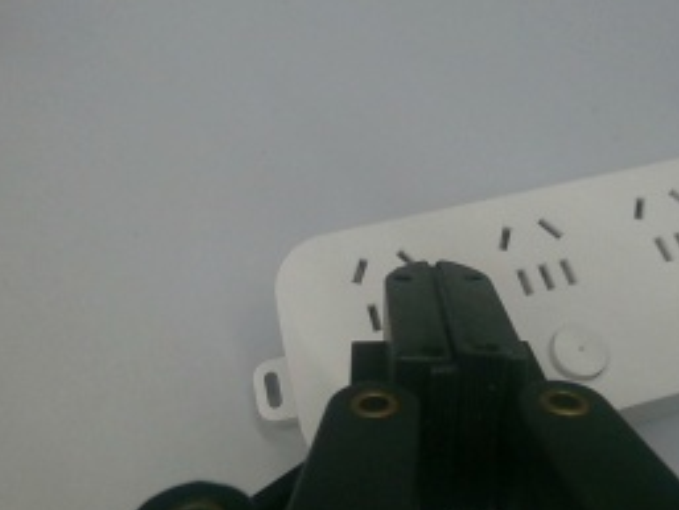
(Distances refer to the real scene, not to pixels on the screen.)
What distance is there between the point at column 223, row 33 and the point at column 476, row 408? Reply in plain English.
The distance of the point at column 223, row 33 from the point at column 476, row 408 is about 21.6 centimeters.
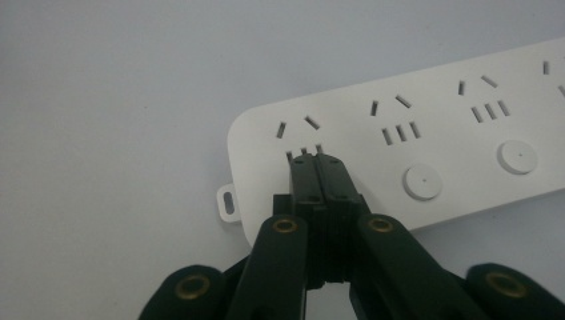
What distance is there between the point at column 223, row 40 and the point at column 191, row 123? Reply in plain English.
The distance of the point at column 223, row 40 from the point at column 191, row 123 is about 5.9 centimeters.
